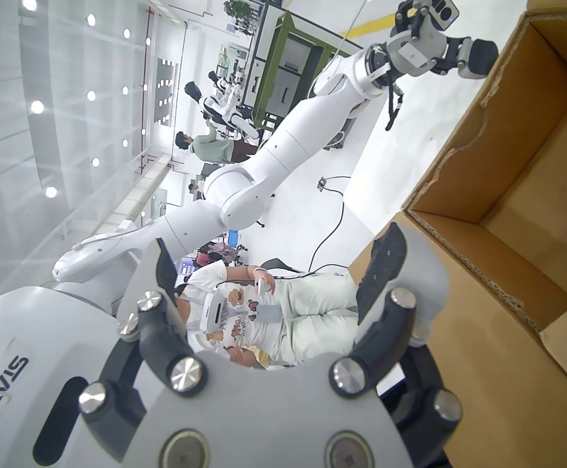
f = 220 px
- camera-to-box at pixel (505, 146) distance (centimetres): 27.7
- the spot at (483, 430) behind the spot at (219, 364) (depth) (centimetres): 10.3
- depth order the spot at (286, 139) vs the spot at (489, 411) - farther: spot at (286, 139)
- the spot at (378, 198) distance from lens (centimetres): 55.7
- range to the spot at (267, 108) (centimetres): 163.7
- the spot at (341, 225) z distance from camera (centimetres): 174.7
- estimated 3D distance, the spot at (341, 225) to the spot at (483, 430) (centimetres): 162.6
